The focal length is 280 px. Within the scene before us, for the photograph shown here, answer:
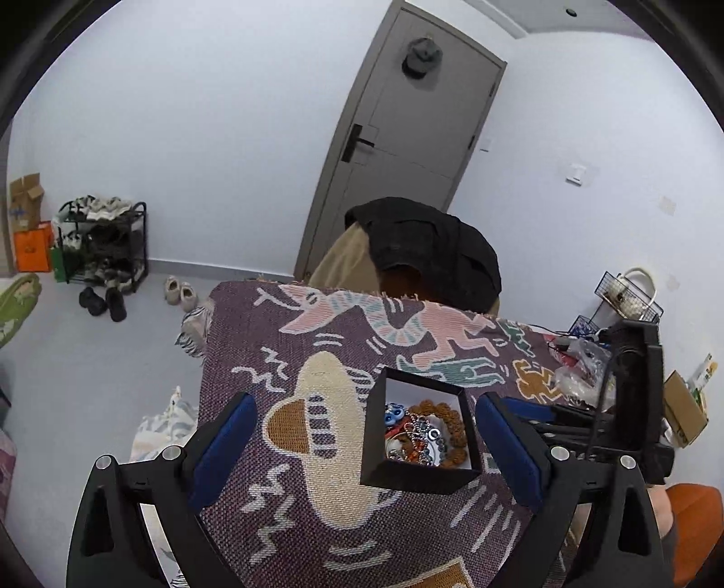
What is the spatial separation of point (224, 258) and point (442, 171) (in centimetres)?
148.7

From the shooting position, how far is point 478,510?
230mm

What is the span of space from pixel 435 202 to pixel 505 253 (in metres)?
0.662

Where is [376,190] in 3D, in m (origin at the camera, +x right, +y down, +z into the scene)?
(0.071, -0.749, 1.565)

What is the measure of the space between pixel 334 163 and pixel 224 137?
0.641m

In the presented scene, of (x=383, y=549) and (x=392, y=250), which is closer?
(x=383, y=549)

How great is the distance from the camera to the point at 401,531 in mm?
197

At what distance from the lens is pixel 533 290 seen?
112.2 cm

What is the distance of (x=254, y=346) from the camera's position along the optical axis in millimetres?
327

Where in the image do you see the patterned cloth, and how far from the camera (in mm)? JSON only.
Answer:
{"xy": [281, 511], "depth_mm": 182}

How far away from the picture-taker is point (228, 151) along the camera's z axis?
1.174 meters

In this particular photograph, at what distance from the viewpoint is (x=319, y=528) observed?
0.180m

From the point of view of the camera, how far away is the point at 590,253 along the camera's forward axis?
0.844 metres

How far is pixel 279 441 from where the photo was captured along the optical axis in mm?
239

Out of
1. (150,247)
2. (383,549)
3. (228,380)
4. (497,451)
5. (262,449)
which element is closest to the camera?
(497,451)

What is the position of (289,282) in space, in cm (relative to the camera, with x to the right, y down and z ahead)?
(-49.2, -21.3, 177.7)

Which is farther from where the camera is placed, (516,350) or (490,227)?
(490,227)

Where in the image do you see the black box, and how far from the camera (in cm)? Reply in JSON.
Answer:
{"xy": [418, 476], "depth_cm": 21.5}

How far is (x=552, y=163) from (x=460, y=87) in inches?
30.62
